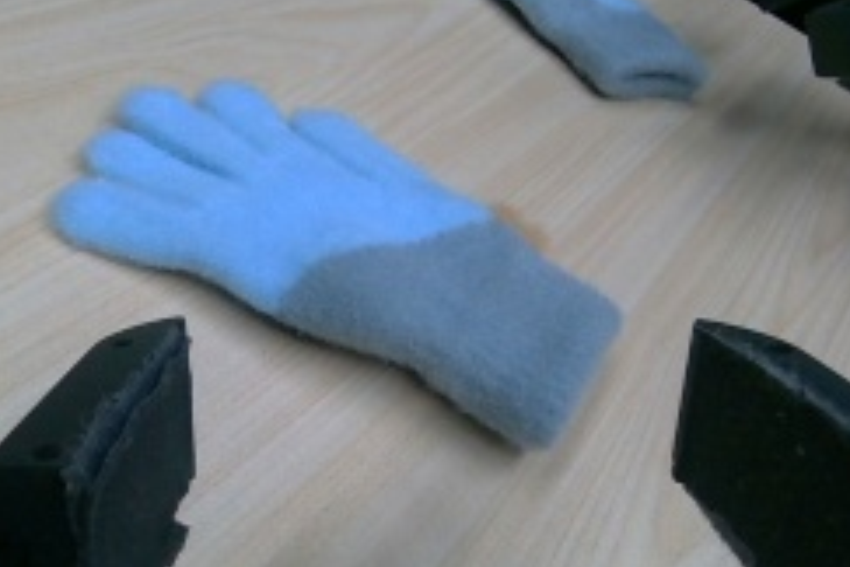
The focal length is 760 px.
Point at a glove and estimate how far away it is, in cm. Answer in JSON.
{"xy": [250, 197], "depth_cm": 18.2}
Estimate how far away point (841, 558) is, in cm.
7.4
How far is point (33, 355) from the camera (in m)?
0.150
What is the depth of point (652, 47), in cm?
29.6
